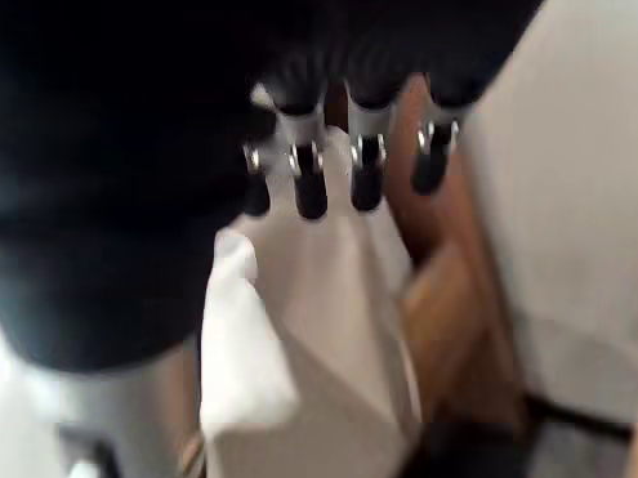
The distance from the camera to the spot at column 130, row 447 exceeds that to the spot at column 130, row 264 by 50 millimetres.
The estimated depth of the spot at column 13, row 202 from the camera is 70 millimetres.
Weighing the spot at column 97, row 365 against the spot at column 351, row 17 for camera distance, the nearer is the spot at column 351, row 17.
The spot at column 172, row 321 lies at roughly 107 millimetres from the camera.
The spot at column 279, row 111 and the spot at column 130, row 447 are 124 millimetres apart.
From the lens, the spot at column 279, row 111 is about 136 millimetres away.
